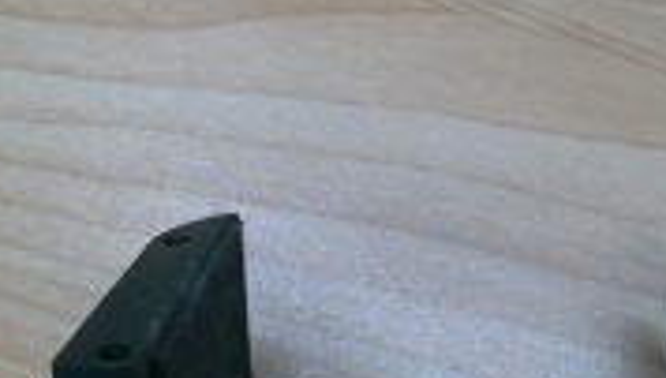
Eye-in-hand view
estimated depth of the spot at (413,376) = 104 mm
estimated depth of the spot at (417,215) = 117 mm
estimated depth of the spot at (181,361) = 70 mm
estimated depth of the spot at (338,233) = 117 mm
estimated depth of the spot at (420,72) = 132 mm
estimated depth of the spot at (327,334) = 108 mm
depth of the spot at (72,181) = 124 mm
